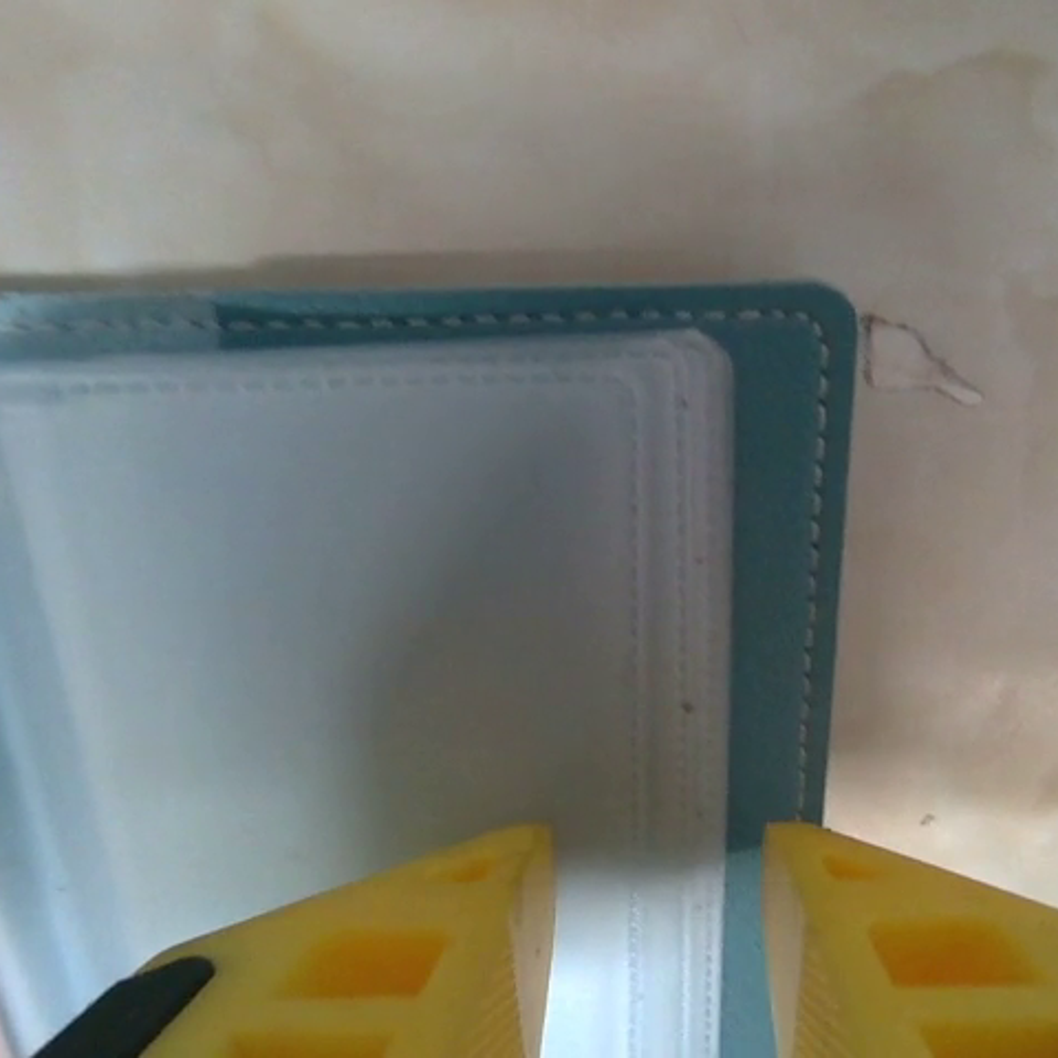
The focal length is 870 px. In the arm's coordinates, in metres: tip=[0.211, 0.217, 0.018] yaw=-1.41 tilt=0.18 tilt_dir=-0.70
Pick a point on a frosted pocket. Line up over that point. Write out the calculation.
Frosted pocket: at (344, 618)
Going straight down, the gripper lands at: (651, 821)
Offset right in the image ≈ -0.031 m
Offset up in the image ≈ 0.028 m
Image right, in the arm's axes = (cos(yaw), sin(yaw)) = (cos(-1.41), sin(-1.41)) = (0.160, -0.987)
Image up, in the arm's axes = (-sin(yaw), cos(yaw)) = (0.987, 0.160)
Move = offset right * image right + offset up * image up = -0.031 * (0.160, -0.987) + 0.028 * (0.987, 0.160) = (0.023, 0.035) m
Target = tip + move = (0.211, 0.217) + (0.023, 0.035) = (0.234, 0.252) m
Length of the move = sqrt(0.023^2 + 0.035^2) = 0.042 m
Lined up before moving (within 0.02 m)? 0.042 >= 0.02, so no
